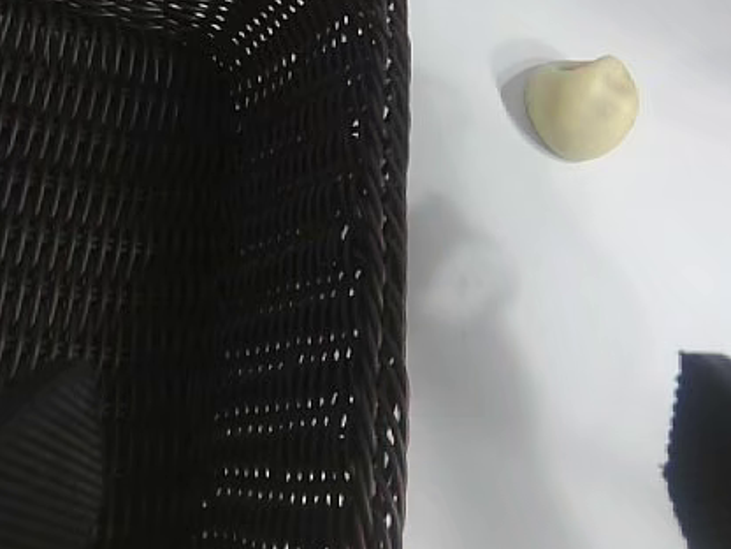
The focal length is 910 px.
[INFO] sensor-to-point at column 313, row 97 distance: 34 cm.
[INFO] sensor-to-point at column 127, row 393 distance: 36 cm.
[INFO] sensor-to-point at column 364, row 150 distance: 30 cm.
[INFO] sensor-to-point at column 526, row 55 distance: 49 cm.
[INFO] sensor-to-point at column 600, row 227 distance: 47 cm.
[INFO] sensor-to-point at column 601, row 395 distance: 44 cm.
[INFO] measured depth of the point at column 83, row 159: 37 cm.
